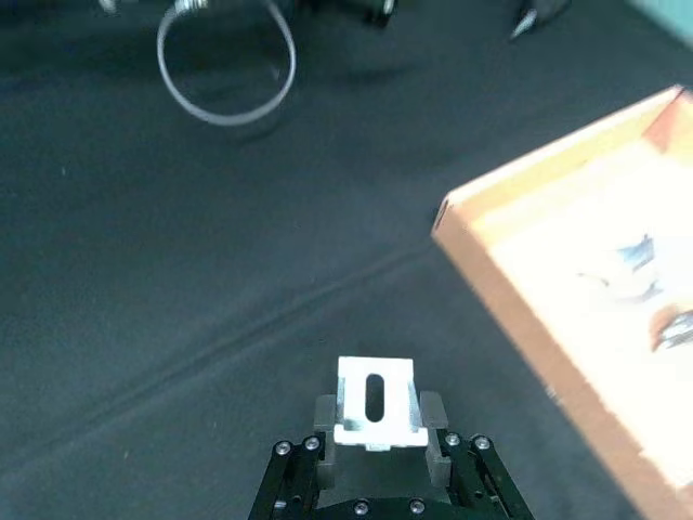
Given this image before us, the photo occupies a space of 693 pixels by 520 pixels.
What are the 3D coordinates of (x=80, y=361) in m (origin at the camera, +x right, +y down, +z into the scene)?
(-0.142, 0.054, 0.226)

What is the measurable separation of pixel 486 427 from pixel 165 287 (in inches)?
7.66

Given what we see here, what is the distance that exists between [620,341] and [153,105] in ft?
1.14

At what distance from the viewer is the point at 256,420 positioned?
0.714ft

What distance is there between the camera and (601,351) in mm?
244

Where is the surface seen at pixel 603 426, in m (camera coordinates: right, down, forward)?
(0.124, 0.080, 0.203)

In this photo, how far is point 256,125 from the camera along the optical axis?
0.31m

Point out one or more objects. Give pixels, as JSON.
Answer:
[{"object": "bracket", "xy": [374, 401]}]

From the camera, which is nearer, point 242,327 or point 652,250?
point 242,327

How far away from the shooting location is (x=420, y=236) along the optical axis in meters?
0.27

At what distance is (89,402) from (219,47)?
0.28 metres

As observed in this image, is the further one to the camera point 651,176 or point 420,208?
point 651,176

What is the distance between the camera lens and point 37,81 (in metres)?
0.31

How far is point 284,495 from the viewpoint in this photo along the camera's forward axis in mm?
117

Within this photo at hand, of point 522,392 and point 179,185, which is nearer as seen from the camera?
point 522,392

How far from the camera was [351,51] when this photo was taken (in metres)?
0.35

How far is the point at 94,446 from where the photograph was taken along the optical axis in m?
0.21

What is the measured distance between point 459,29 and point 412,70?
73 millimetres
